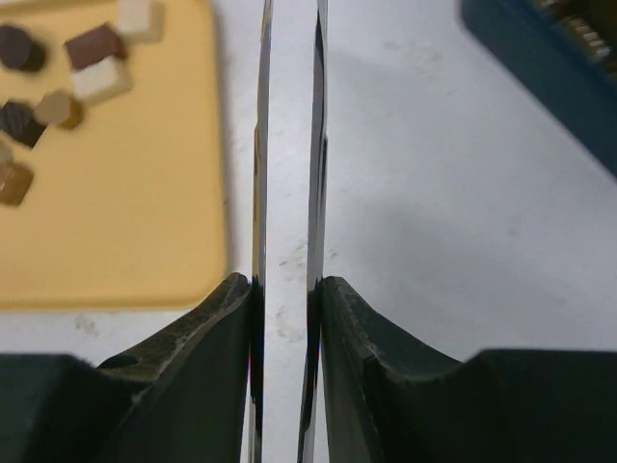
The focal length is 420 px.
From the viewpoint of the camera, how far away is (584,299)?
0.253 meters

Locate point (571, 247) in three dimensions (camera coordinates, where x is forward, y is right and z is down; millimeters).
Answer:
(253, 156, 9)

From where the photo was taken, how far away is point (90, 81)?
0.274 metres

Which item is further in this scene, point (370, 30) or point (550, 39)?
point (370, 30)

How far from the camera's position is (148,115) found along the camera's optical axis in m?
0.285

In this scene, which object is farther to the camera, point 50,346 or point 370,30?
point 50,346

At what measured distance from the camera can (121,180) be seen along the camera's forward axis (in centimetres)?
29.0

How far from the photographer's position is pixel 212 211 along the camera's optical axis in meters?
0.281

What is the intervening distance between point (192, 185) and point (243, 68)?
3.35 inches

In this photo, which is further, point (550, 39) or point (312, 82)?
point (312, 82)

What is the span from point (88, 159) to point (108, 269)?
8.0 cm

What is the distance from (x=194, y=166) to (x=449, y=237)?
0.567 ft

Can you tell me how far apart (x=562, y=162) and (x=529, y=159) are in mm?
18

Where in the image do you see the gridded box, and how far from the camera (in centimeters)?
(582, 121), 22.9 centimeters

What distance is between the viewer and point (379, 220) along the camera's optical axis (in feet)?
0.879

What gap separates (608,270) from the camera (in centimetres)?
25.0

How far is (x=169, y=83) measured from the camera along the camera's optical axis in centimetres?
28.2

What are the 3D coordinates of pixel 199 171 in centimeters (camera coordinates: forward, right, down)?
(28.1, -7.4, -4.1)
